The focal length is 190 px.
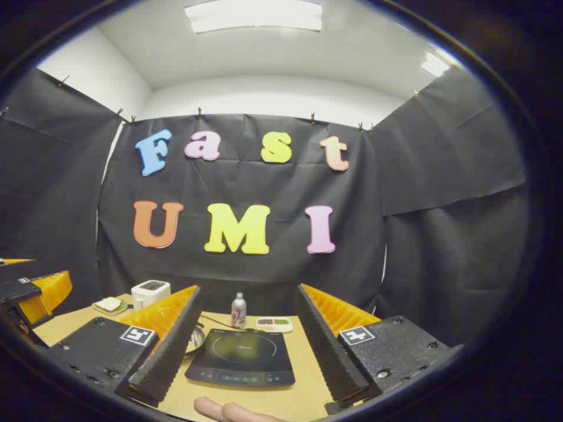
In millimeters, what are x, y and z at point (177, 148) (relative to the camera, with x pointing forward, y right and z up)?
(1105, -703, 511)

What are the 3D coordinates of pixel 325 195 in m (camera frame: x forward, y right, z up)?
(1.145, 0.278, 0.109)

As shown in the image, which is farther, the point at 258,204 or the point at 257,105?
the point at 257,105

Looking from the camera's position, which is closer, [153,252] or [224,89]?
[153,252]

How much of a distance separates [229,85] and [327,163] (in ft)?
7.214

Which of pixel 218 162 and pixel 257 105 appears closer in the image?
pixel 218 162

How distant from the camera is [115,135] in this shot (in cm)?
93.6

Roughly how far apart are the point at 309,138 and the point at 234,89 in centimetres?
176.1

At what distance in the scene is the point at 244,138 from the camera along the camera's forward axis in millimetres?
1211

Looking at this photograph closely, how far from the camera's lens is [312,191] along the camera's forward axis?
1.152 metres

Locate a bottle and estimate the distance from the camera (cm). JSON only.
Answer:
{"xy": [238, 310], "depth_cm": 67.5}

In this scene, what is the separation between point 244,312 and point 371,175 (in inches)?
47.71

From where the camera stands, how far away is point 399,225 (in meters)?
0.969

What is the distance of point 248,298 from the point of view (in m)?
0.943

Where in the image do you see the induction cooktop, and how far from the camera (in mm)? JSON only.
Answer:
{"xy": [241, 357], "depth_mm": 393}

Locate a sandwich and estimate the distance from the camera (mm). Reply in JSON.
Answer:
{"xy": [109, 305], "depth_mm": 481}

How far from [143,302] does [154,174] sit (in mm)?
915

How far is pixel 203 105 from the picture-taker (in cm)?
196.5

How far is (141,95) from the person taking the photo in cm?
177.8

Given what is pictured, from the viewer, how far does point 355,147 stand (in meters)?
1.264
